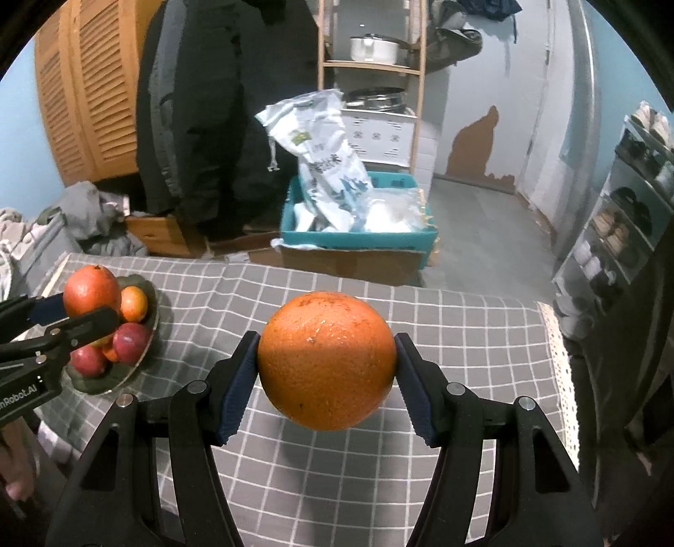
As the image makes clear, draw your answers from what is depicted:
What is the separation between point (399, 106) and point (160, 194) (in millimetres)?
796

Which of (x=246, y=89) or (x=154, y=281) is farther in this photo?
(x=246, y=89)

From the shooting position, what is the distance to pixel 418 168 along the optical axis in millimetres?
1050

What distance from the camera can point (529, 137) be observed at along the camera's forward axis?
44.86 inches

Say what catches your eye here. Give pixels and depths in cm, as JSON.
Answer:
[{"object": "larger orange", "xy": [326, 359], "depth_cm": 8.9}]

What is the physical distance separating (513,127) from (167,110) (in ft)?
5.895

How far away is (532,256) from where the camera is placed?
1031 millimetres

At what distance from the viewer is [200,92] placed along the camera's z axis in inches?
17.22

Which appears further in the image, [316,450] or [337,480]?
[316,450]

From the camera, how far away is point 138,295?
35.8 centimetres

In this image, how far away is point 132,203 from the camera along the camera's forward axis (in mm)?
889

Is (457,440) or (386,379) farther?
(386,379)

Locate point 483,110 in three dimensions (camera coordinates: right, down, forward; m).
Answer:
(0.949, -0.976, 1.126)

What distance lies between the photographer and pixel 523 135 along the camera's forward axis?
1.148 metres

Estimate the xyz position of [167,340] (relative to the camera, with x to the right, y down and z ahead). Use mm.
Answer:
(-250, 108, 345)

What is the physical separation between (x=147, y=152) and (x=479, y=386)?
925mm

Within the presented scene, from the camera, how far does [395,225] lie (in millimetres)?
580

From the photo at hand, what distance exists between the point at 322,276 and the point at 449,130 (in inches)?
57.01
